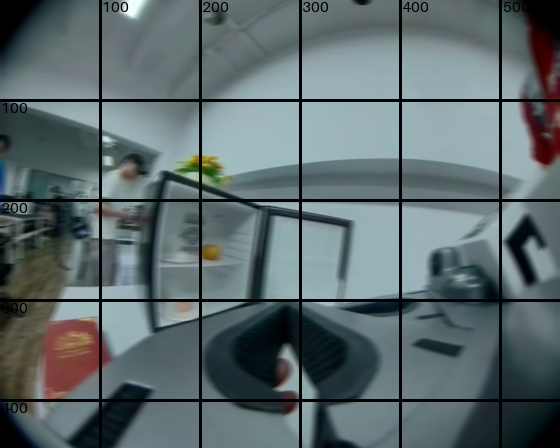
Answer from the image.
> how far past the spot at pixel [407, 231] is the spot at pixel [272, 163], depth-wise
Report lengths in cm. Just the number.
26.4
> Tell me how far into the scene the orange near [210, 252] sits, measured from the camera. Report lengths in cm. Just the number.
53.0
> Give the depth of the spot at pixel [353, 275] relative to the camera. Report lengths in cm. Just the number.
62.3
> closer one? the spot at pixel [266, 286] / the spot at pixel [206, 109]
spot at pixel [266, 286]
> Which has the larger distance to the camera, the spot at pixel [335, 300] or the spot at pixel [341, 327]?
spot at pixel [335, 300]
